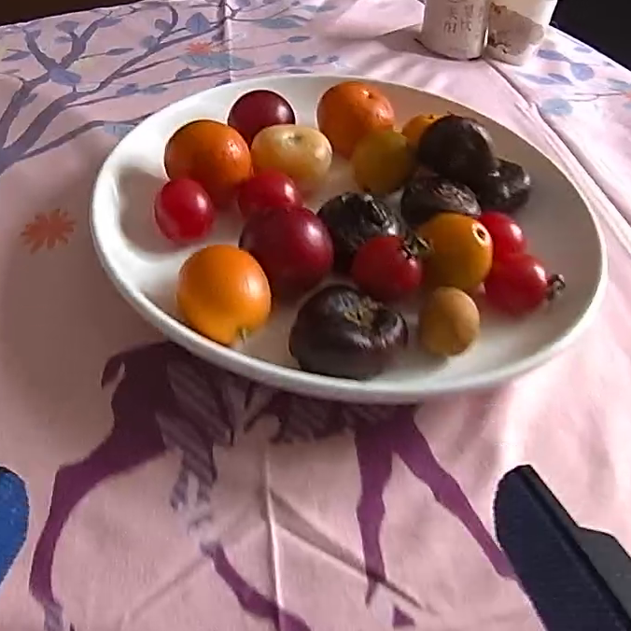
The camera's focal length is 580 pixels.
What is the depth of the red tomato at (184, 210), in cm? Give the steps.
Physical size ≈ 2.8 cm
Endpoints: (155, 220), (212, 201)
Apparent size = √((212 - 155)² + (220 - 201)²) = 60 px
Depth = focal length · physical size / apparent size = 580 · 2.8 / 60 = 27.1 cm
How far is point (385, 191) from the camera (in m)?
0.300
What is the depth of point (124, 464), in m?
0.207
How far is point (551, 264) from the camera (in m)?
0.265
